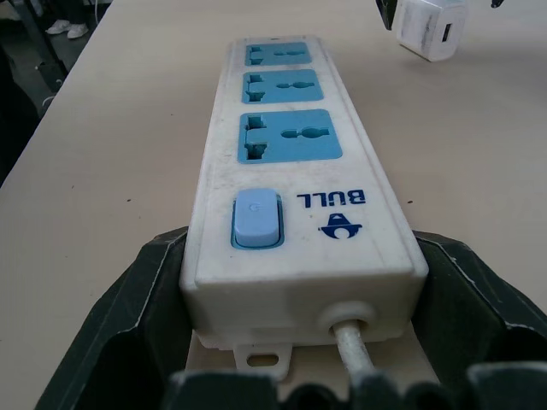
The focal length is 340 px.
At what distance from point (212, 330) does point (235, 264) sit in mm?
20

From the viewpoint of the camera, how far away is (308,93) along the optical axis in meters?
0.137

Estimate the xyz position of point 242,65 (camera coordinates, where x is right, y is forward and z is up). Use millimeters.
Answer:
(-13, 163, 68)

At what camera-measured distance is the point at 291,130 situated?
116 millimetres

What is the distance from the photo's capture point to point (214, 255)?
7.6 cm

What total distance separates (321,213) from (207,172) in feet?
0.125

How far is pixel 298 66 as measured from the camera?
0.520 feet

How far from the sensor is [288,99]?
0.438 ft

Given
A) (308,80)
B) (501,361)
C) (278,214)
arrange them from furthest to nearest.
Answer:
(308,80), (278,214), (501,361)

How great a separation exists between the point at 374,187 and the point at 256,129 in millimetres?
48

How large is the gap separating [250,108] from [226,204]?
2.16 inches

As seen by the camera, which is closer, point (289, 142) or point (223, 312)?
point (223, 312)

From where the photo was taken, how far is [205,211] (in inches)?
3.46

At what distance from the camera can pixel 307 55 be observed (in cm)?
17.0

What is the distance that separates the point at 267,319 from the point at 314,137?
67 millimetres

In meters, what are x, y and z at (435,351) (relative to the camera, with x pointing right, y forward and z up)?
(0.037, 0.073, -0.032)

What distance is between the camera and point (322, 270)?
0.235 feet

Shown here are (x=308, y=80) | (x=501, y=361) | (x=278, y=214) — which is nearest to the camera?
(x=501, y=361)

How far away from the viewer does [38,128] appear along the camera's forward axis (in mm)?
206

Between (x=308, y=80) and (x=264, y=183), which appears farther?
(x=308, y=80)

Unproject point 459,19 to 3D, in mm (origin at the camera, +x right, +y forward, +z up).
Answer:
(129, 226, 126)
